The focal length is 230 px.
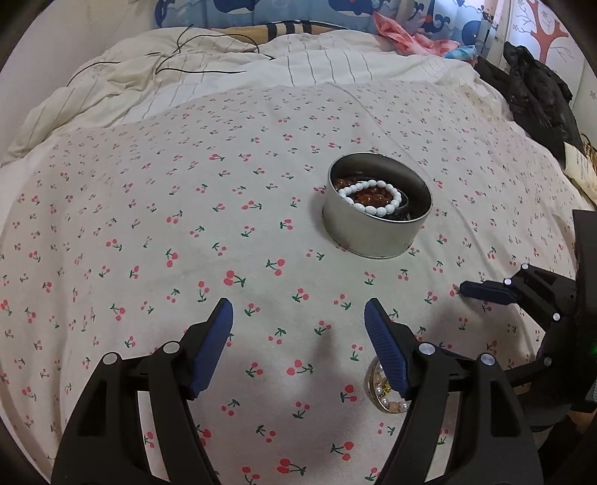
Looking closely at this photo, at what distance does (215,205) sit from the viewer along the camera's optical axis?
0.709ft

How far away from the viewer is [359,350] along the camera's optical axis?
0.153 m

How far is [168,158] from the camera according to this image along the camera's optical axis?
0.844 feet

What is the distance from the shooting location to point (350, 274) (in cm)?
18.4

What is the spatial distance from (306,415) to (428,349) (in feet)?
0.336

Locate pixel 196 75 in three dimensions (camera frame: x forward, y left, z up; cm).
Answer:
(45.1, 26.9, 44.9)

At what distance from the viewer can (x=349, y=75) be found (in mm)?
465

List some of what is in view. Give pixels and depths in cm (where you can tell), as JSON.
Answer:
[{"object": "rumpled striped duvet", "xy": [205, 84], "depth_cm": 41.7}, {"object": "white bead bracelet", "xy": [373, 185]}, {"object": "round metal tin", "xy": [377, 239], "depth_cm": 17.8}]

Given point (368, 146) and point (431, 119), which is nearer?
point (368, 146)

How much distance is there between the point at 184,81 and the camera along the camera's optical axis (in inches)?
17.53

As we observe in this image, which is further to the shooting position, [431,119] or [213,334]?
[431,119]

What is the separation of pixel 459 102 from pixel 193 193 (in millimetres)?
652

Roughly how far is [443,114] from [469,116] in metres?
0.112

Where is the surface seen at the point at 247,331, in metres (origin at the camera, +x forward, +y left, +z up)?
(0.161, 0.037, -0.065)

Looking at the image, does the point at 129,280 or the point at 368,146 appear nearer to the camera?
the point at 129,280

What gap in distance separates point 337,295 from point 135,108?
0.616 meters

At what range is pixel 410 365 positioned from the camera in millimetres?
66

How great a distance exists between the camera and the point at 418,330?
15.8cm
